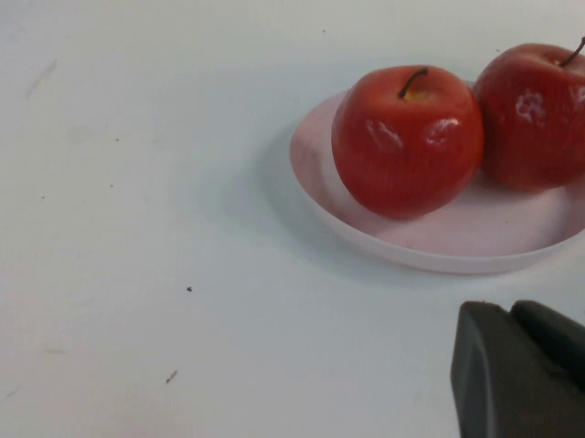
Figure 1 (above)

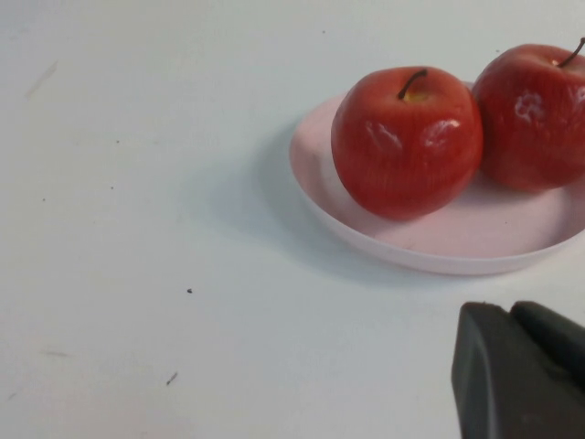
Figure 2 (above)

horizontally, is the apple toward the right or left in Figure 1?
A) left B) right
B
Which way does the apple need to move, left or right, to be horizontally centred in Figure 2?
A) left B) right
A
